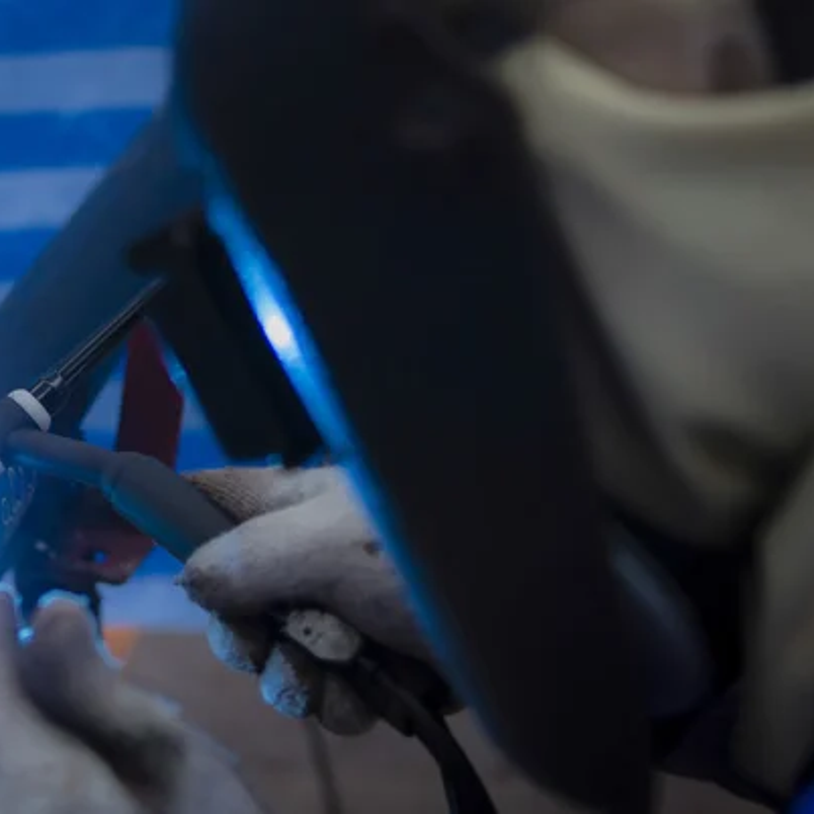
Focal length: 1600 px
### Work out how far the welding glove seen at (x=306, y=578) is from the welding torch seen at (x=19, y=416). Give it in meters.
0.167

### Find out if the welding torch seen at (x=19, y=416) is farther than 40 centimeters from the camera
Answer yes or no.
yes

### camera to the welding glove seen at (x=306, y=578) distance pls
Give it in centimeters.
54.7

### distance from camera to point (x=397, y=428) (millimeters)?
437

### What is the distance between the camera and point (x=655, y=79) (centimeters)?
44.4

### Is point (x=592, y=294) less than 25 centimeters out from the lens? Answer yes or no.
no

